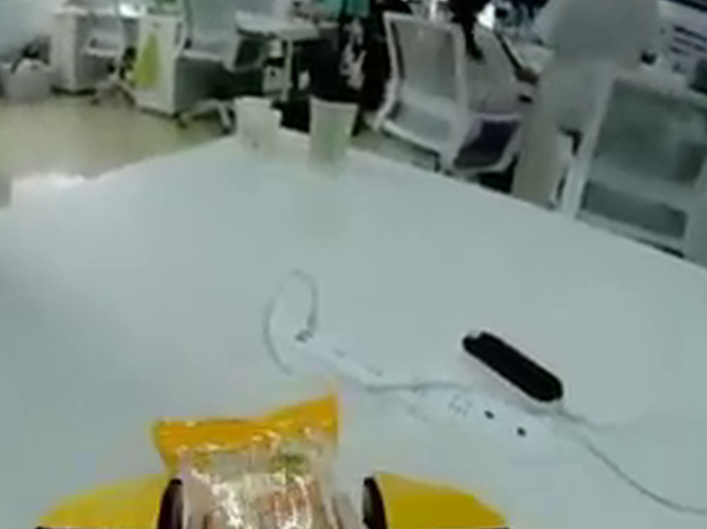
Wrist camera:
<question>Compute the depth of the surface at (289, 362) in camera coordinates. Use m.</question>
<answer>0.50</answer>
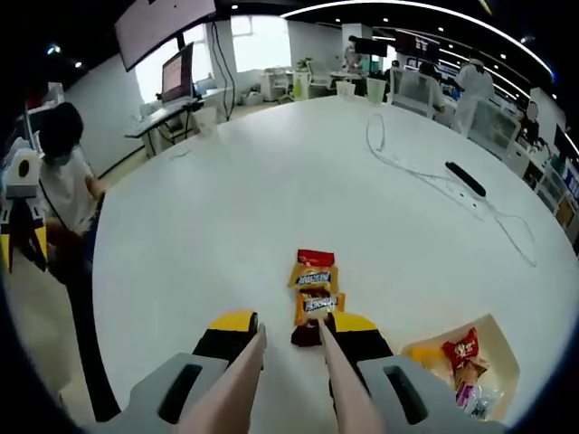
<question>Compute the depth of the surface at (273, 151) in camera coordinates. Use m.</question>
<answer>0.36</answer>
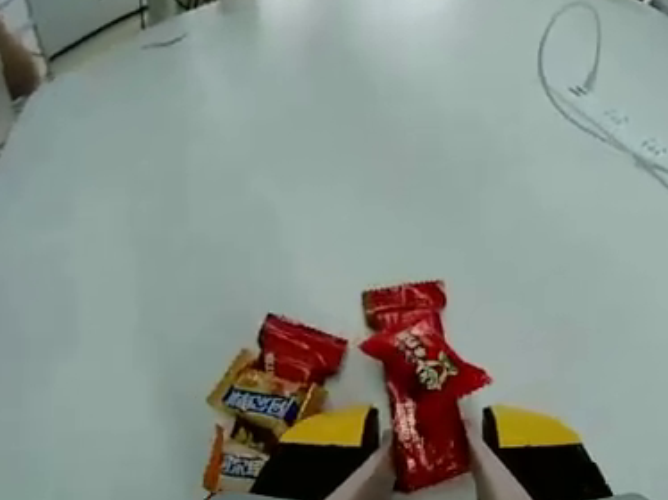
<question>Compute the depth of the surface at (374, 433) in camera coordinates. Use m.</question>
<answer>0.09</answer>
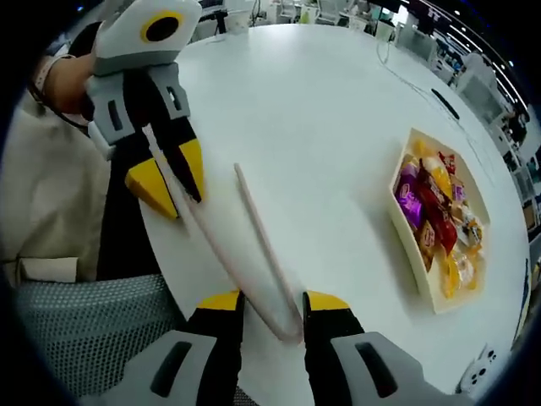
<question>Compute the depth of the surface at (386, 124) in camera coordinates. Use m.</question>
<answer>0.19</answer>
